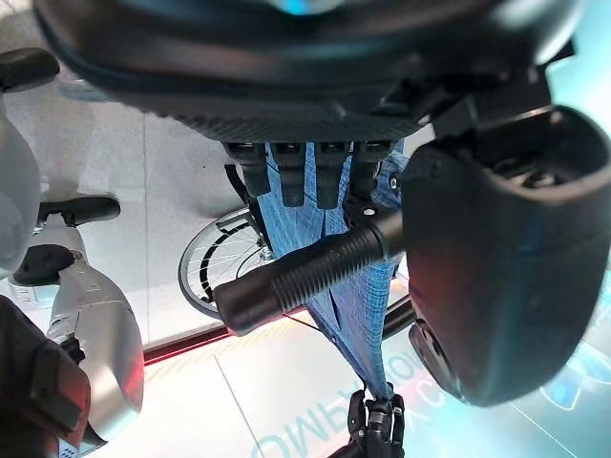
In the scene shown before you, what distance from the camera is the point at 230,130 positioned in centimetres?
7.2

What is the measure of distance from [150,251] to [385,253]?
940mm

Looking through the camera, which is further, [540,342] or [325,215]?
[325,215]

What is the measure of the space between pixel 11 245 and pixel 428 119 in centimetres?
34.2

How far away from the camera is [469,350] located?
70 mm

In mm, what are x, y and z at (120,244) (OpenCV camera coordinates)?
(-579, 20, 834)

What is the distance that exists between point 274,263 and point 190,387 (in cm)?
118.5

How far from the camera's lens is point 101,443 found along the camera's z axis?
0.295 meters

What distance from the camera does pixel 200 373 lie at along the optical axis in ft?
3.680

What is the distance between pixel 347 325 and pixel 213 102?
0.334 m

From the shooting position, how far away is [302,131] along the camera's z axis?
0.070 m

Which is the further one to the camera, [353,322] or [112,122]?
[112,122]

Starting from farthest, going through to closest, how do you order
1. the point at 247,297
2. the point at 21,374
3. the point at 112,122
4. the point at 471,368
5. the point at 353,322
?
1. the point at 112,122
2. the point at 353,322
3. the point at 21,374
4. the point at 247,297
5. the point at 471,368

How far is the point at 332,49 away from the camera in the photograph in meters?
0.047

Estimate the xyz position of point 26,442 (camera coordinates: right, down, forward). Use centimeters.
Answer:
(-19.1, 13.3, 17.9)

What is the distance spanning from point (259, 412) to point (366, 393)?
28.98 inches

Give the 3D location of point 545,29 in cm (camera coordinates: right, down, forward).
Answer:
(3.3, -3.0, 4.2)

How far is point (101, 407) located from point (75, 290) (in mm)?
188

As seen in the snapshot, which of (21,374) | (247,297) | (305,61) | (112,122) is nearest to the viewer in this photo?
(305,61)

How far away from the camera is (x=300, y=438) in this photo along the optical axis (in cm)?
97.4

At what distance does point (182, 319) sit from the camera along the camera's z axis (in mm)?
1101

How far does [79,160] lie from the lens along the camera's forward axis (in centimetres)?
67.0

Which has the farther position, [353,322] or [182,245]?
[182,245]
